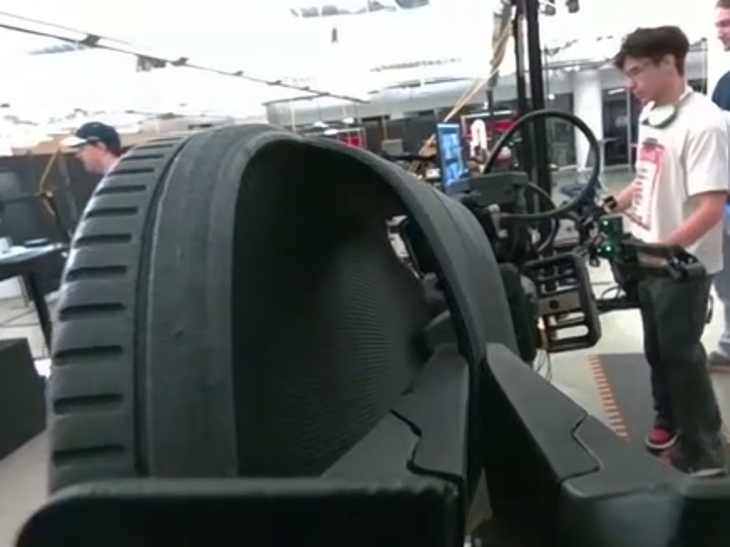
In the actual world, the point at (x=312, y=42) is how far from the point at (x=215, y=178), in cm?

around 537.8 centimeters

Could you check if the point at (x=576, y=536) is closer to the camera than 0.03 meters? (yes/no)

no

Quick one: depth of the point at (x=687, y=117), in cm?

around 182.3 centimeters

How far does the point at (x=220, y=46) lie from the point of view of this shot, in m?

around 5.155 meters

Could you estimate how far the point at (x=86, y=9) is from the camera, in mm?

around 4314 millimeters

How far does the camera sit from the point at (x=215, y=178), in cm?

around 10.6 centimeters

